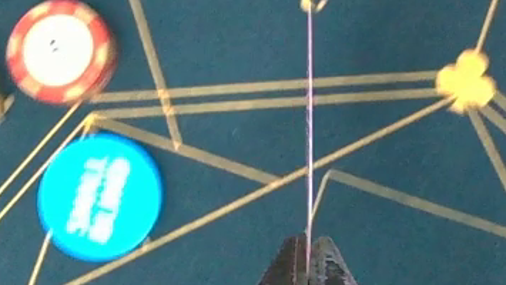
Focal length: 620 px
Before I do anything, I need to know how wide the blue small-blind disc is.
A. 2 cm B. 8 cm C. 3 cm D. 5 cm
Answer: D. 5 cm
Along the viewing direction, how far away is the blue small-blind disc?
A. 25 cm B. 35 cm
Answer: A. 25 cm
